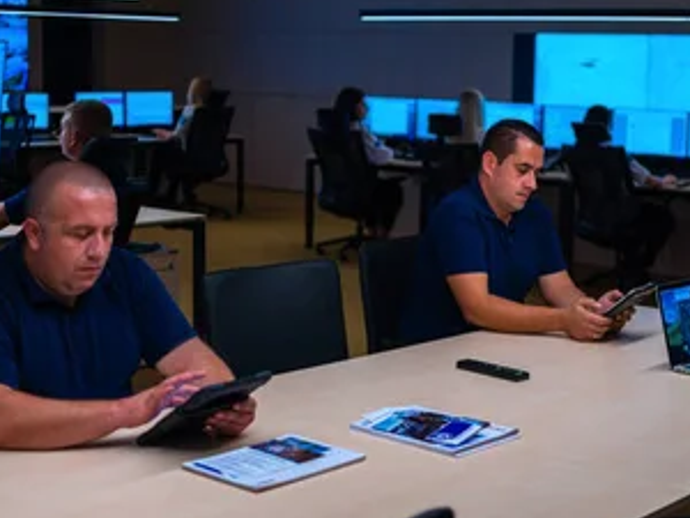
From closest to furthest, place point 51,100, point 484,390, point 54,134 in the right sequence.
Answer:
point 484,390 → point 54,134 → point 51,100

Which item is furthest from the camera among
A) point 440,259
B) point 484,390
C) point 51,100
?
point 51,100

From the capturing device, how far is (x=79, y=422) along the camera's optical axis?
2.64 metres

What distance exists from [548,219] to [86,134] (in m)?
2.43

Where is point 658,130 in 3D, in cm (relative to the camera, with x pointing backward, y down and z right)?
(-896, -90, 218)

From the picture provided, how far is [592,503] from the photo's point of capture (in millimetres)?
2390

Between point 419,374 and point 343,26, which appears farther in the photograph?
point 343,26

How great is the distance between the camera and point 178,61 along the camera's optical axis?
14509 millimetres

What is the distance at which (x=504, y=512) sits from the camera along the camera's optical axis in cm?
234

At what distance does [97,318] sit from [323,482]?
76 centimetres

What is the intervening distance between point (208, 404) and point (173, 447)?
14cm

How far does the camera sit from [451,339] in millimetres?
3815

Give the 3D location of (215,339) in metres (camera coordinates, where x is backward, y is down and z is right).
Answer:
(-3.73, 0.23, -0.37)

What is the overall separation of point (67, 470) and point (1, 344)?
0.36 meters

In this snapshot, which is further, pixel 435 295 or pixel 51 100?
pixel 51 100

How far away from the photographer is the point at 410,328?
4136 millimetres

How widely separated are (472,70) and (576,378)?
27.8 ft

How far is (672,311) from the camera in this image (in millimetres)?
3418

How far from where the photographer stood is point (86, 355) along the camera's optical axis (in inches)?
115

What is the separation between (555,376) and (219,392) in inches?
43.4

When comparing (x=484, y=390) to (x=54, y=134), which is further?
(x=54, y=134)

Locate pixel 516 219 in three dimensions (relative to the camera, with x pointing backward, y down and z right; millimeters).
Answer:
(-4214, -127, 557)

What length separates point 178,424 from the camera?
2661mm
